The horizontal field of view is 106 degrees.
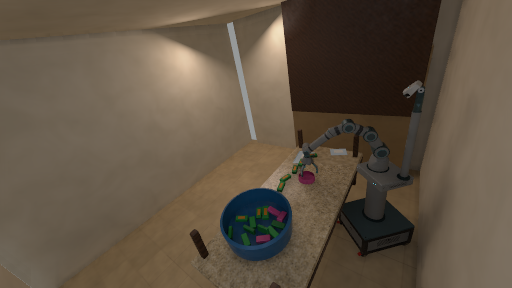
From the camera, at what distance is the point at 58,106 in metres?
2.04

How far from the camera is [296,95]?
3179mm

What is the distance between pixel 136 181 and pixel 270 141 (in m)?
2.64

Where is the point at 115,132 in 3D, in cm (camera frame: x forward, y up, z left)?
(248.1, 14.8, 180.2)

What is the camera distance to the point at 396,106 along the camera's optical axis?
95.98 inches

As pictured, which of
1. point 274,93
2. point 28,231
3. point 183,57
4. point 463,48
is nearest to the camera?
point 463,48

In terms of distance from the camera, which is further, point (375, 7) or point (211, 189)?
point (211, 189)

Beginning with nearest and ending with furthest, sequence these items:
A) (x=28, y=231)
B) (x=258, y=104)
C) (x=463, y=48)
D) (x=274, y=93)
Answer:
(x=463, y=48) < (x=28, y=231) < (x=274, y=93) < (x=258, y=104)

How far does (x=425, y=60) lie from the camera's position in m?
2.09

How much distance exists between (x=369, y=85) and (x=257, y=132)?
8.106ft

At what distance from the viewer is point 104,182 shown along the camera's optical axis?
2.46m

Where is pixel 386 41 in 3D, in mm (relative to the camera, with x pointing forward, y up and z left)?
(2201, 1167, -1485)

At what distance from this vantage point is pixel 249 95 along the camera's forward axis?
13.360 feet

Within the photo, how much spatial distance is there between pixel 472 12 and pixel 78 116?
373.8 centimetres

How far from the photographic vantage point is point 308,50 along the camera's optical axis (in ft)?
8.99

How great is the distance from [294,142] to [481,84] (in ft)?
9.88

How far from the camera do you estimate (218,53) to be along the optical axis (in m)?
3.59

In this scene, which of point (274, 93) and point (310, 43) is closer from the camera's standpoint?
point (310, 43)

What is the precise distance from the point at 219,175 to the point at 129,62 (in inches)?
88.14

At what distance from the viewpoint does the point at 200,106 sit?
3.44 metres

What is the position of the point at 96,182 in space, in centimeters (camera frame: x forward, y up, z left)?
(239.8, -47.7, 197.8)

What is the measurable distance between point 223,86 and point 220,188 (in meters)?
1.95

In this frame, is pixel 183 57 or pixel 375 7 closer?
pixel 375 7
